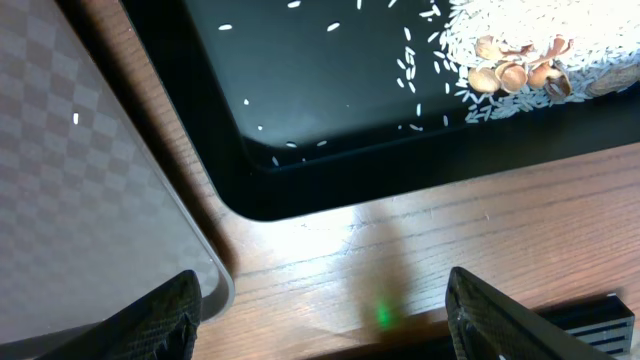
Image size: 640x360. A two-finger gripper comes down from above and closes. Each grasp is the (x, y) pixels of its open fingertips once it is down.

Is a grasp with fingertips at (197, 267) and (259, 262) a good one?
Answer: Yes

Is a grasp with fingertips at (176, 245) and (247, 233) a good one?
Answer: Yes

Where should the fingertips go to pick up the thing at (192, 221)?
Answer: [[199, 250], [234, 244]]

